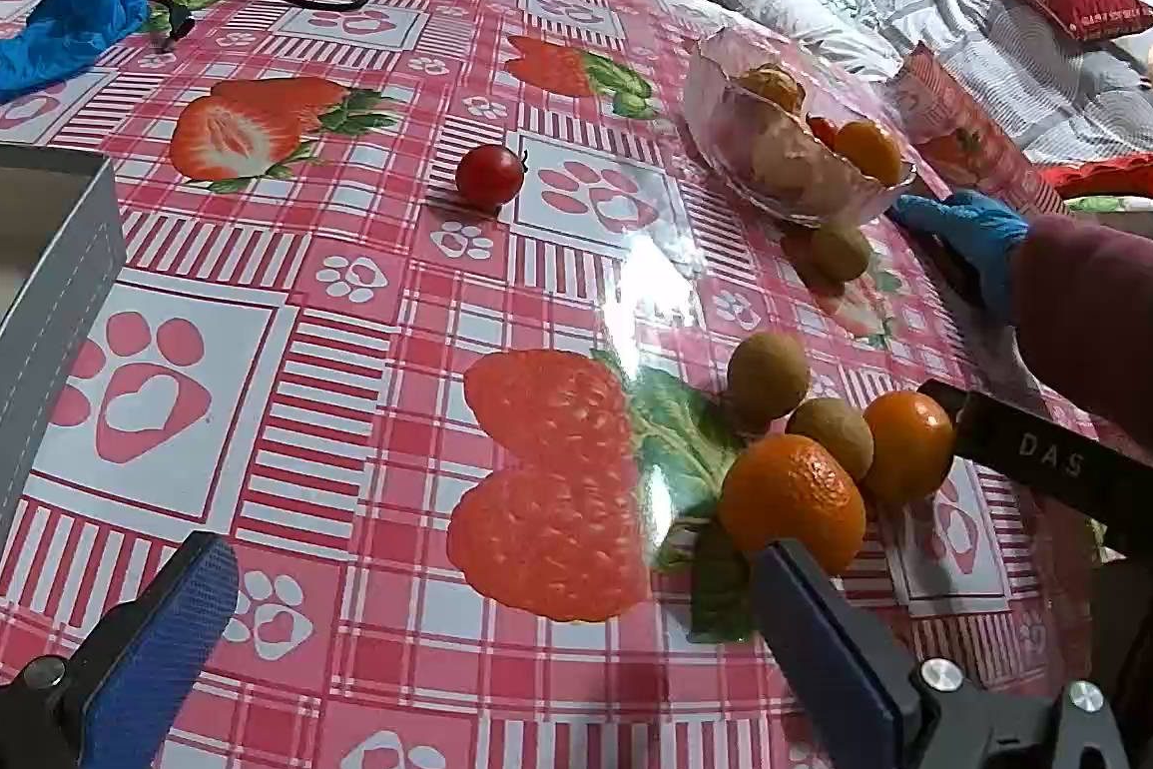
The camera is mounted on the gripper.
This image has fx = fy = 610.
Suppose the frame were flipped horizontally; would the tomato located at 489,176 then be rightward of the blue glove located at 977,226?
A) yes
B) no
A

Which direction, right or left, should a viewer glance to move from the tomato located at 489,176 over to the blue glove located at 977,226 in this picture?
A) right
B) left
A

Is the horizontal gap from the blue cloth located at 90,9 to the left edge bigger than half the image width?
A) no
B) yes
A

